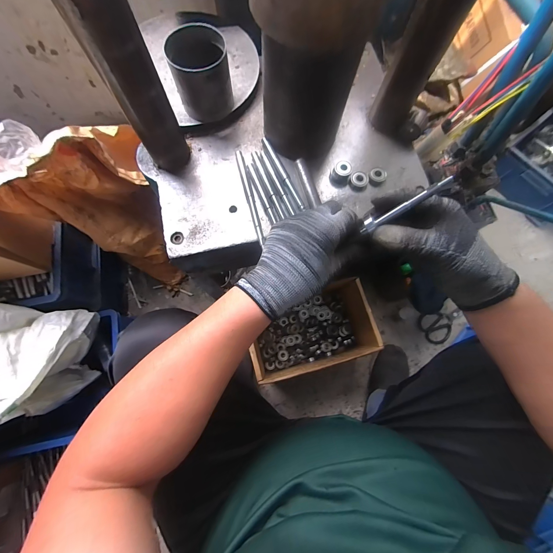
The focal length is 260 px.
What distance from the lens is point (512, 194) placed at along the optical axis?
932 millimetres

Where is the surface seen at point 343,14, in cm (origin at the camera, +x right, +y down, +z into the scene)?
(6.4, -25.2, 25.3)

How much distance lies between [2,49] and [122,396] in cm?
103.2

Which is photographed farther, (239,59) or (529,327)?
(239,59)

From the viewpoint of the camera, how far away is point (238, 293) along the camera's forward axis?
0.926 feet

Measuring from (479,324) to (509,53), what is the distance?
0.44 meters

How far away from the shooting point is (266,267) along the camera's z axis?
28.9 cm

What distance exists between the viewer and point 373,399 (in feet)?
2.33

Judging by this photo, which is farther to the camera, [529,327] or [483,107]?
[483,107]

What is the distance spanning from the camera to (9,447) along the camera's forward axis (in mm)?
630

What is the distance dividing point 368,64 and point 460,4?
23.0 centimetres

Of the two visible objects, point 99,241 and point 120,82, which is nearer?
point 120,82

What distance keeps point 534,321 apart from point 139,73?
517mm

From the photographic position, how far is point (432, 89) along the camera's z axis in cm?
58.6

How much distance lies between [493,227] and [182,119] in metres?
1.03

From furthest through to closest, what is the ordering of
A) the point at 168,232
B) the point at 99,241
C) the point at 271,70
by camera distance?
1. the point at 99,241
2. the point at 168,232
3. the point at 271,70

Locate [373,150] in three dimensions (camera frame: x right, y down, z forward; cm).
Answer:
(17.7, -23.0, 47.8)

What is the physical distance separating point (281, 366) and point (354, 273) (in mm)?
372

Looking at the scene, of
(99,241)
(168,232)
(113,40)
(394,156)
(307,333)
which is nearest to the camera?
(113,40)

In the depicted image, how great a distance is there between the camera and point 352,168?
460mm

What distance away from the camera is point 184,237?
0.42 meters

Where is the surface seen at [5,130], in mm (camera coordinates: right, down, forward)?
(-389, -210, 376)

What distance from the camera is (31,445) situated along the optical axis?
2.236 feet
